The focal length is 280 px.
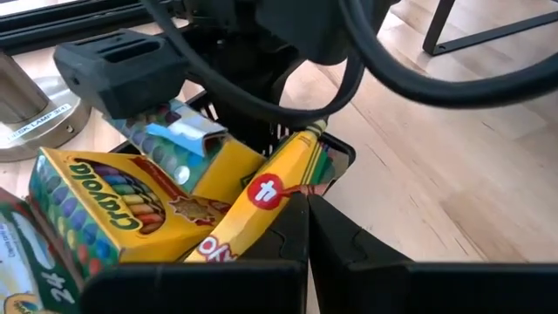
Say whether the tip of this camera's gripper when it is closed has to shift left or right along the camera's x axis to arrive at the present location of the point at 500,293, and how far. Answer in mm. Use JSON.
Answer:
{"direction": "right", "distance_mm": 18}

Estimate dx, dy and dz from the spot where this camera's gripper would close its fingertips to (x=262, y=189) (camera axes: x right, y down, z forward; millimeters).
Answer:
(-17, -8, -4)

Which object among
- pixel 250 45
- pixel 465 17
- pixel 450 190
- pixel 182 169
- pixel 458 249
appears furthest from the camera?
pixel 465 17

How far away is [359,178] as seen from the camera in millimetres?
208

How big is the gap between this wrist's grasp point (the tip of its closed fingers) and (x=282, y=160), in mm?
21

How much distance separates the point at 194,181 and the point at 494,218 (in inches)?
7.54

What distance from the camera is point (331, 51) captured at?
4.26 inches

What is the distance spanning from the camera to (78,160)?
12.4cm

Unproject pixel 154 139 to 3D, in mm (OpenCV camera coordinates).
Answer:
(-49, -8, 110)

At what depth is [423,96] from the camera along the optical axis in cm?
6.3

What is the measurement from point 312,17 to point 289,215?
7.3 centimetres

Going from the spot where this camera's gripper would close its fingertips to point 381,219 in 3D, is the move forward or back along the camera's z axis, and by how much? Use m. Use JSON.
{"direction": "forward", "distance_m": 0.078}

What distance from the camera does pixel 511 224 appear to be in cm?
18.0

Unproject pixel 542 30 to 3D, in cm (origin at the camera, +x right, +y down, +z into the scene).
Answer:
(29.4, -14.5, 31.5)

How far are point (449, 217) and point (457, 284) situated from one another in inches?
6.95

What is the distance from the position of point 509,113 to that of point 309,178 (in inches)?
8.90

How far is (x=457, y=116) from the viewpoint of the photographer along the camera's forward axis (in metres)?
0.24

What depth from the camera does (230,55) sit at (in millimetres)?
142

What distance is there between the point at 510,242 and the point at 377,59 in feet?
0.57

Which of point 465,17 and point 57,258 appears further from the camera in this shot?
point 465,17

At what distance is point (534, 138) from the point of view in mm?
222

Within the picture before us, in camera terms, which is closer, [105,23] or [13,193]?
[13,193]

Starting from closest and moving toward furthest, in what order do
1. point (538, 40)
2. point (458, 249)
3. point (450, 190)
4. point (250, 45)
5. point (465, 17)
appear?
point (250, 45) → point (458, 249) → point (450, 190) → point (538, 40) → point (465, 17)

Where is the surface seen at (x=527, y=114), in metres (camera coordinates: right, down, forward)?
(0.209, -0.038, 0.238)

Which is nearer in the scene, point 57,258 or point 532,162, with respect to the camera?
point 57,258

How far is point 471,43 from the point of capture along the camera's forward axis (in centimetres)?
30.7

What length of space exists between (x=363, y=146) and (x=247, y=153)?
0.444ft
